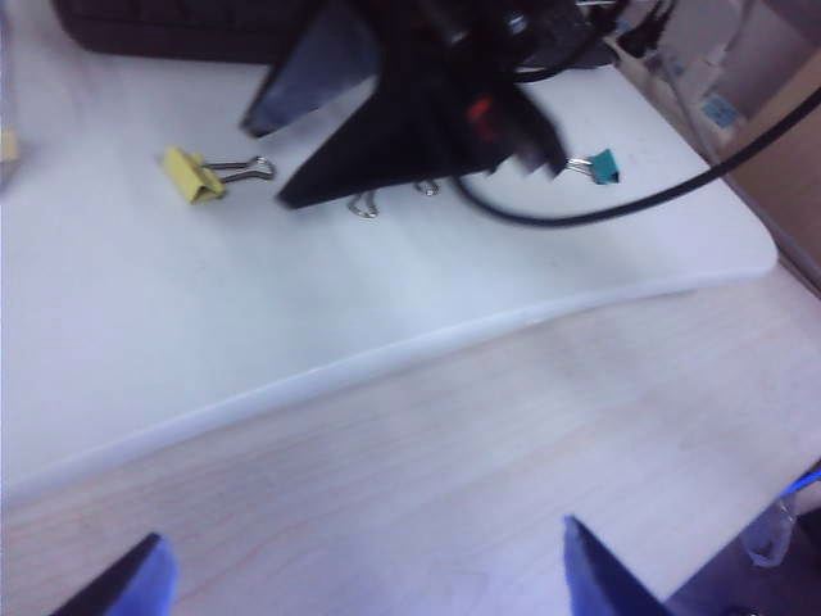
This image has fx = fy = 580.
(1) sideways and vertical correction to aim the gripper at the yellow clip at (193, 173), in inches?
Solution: left: 4, then up: 0
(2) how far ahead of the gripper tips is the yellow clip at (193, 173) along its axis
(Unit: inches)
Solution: 7
